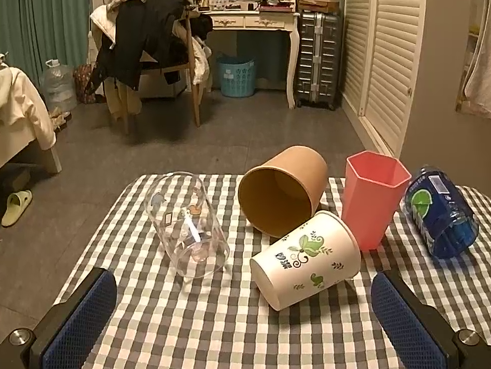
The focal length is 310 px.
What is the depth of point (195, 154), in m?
1.584
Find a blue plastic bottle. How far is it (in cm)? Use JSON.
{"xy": [434, 205], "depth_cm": 29.5}
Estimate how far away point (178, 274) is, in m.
0.294
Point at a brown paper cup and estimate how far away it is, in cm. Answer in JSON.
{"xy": [281, 192], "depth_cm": 38.5}
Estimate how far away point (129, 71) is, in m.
1.422
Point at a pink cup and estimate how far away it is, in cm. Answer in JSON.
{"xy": [368, 190], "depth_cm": 27.2}
